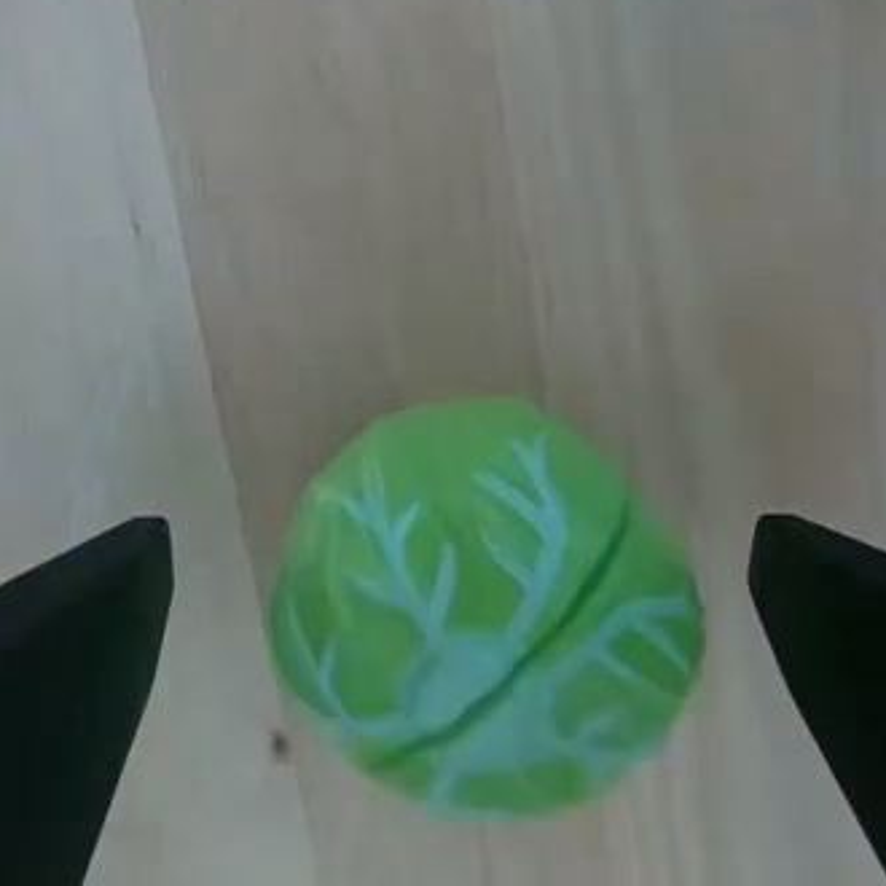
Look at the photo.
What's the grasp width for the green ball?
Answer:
Approximately 1.7 inches.
